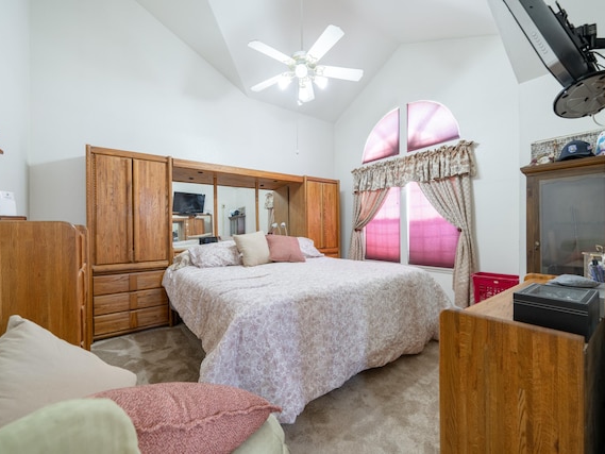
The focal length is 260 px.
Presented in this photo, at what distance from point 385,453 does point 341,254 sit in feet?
11.7

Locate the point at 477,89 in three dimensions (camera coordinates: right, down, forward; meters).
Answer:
(2.05, -1.61, 3.08)

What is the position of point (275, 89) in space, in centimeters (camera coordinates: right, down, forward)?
(-41, -207, 391)

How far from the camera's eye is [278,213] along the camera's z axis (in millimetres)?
4197

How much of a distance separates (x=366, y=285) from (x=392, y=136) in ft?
9.44

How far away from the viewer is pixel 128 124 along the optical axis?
3013mm

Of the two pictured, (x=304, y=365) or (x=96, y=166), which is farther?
(x=96, y=166)

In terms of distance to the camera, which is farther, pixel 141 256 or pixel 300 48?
pixel 300 48

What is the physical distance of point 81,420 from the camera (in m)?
0.30

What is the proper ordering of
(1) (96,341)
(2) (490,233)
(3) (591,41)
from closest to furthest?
(3) (591,41), (1) (96,341), (2) (490,233)

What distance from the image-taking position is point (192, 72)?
3440 mm

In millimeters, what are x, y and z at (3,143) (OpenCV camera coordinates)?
(-2366, -665, 2018)

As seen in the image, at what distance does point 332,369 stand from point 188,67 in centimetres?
387

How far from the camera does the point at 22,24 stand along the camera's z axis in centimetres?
237

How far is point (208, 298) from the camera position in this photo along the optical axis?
1755 mm

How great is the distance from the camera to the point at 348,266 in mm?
2668

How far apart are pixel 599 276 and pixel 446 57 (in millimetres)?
3103

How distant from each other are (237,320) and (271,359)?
279 millimetres

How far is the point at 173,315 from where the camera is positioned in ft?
9.49

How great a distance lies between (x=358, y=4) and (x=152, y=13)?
2.45 metres

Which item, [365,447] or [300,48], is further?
[300,48]

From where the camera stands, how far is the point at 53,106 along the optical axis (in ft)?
8.67

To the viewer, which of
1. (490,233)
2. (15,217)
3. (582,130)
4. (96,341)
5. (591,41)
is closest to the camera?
(591,41)
